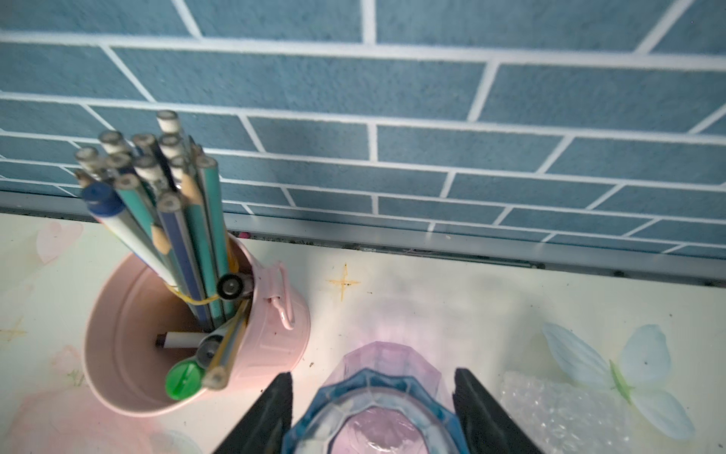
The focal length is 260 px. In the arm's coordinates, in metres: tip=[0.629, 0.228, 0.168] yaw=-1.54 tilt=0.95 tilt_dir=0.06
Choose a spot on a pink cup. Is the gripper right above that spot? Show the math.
Pink cup: pixel (157, 354)
Where the gripper would land: (373, 379)
Error right in the picture ≈ -0.142 m
Error up in the picture ≈ 0.013 m
Picture right, in the arm's axes = (cos(yaw), sin(yaw)) = (cos(-1.54), sin(-1.54)) = (0.031, -1.000)
Picture up, in the arm's axes = (-sin(yaw), cos(yaw)) = (1.000, 0.031)
Move = error right × picture right + error up × picture up = -0.142 × (0.031, -1.000) + 0.013 × (1.000, 0.031) = (0.009, 0.142) m
Goal = tip + move = (0.629, 0.228) + (0.009, 0.142) = (0.638, 0.370) m
Distance to move = √(0.009² + 0.142²) = 0.142 m
Lined up (within 0.02 m)? 0.142 ≥ 0.02, so no
